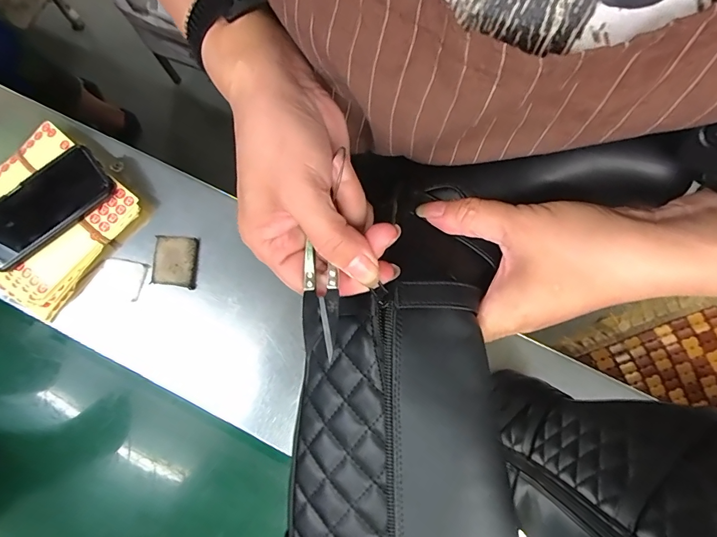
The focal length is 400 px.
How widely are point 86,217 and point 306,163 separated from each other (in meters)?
0.42

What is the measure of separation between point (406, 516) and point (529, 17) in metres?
0.22

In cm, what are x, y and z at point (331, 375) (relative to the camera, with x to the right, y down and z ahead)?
(-1.6, 6.3, 23.8)

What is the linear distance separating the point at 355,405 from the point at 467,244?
0.11 meters

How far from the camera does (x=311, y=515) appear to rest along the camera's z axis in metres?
0.23

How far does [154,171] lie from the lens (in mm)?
531

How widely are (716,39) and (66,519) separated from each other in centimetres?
69.6

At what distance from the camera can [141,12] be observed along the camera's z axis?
1.13 m

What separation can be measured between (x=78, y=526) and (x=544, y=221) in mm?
614

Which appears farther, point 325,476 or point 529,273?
point 325,476

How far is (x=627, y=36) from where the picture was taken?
135 millimetres

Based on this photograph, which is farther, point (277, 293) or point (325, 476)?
point (277, 293)

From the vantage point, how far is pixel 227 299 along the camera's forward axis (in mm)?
492

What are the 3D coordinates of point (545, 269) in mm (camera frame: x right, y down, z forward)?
(88, 1, 191)

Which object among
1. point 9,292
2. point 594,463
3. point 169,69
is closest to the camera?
point 594,463

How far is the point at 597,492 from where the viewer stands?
0.778 feet

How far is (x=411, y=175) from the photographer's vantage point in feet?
0.83

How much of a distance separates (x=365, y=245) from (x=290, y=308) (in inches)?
12.68

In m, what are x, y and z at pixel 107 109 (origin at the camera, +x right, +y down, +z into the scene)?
(-0.766, -0.486, 1.227)

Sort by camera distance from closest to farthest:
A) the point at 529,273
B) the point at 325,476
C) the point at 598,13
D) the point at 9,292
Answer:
the point at 598,13
the point at 529,273
the point at 325,476
the point at 9,292

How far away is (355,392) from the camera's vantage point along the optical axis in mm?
228

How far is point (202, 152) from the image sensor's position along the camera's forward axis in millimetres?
1453

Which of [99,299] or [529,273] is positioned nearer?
[529,273]
